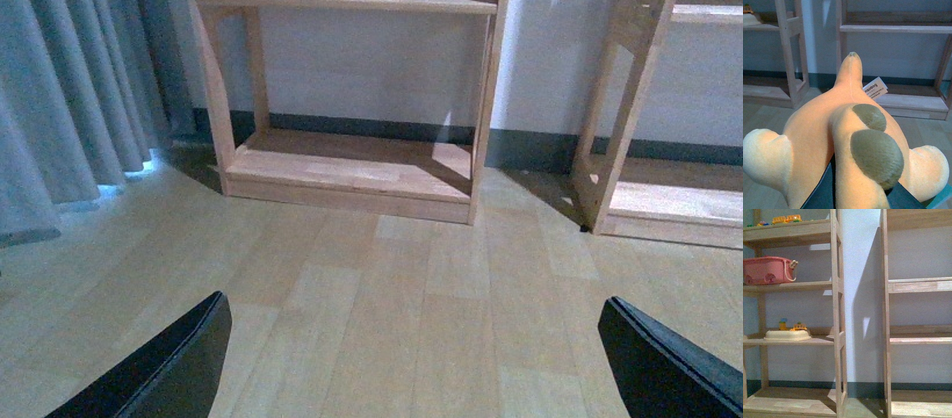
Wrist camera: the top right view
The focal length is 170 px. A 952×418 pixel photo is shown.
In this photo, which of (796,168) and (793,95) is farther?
(793,95)

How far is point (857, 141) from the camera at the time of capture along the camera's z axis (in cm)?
6.6

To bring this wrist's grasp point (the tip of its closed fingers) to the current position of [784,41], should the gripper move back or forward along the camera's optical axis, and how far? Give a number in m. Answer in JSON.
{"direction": "forward", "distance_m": 0.779}

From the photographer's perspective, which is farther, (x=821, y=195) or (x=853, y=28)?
(x=853, y=28)

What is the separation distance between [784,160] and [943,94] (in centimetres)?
120.4

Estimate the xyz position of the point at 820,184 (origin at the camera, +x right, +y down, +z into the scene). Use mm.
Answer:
(-11, 32, 68)

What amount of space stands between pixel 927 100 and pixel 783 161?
1108 mm

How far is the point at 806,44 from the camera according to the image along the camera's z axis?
118.1 centimetres

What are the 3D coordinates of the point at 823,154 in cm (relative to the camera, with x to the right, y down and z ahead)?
(-1.6, 3.2, 11.0)

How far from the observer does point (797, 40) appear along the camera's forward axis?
3.770 ft

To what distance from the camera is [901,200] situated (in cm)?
6.2

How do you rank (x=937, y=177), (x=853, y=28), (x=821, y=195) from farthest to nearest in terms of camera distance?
1. (x=853, y=28)
2. (x=937, y=177)
3. (x=821, y=195)

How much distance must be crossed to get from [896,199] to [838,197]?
0.068 feet

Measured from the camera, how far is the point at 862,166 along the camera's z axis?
6.1cm

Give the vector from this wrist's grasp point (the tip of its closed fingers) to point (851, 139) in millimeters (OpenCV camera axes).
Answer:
(1, -10, -33)

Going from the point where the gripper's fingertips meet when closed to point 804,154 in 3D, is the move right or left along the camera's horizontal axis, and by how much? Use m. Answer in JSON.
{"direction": "left", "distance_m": 0.032}

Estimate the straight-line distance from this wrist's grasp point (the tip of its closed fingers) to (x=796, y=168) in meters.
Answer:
0.047

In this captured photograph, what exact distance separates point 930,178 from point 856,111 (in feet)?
0.372

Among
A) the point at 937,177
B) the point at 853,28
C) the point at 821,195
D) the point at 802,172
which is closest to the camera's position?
the point at 821,195

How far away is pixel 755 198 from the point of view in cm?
58.3

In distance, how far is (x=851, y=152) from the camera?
0.214 ft

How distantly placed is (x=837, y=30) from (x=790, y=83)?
40.6cm

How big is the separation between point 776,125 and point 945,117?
0.935 m

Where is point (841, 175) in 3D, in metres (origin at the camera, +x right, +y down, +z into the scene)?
(-0.002, 0.026, 0.062)

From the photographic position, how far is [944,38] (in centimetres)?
113.2

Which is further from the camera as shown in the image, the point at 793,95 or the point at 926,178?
the point at 793,95

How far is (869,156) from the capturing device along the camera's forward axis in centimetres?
6.1
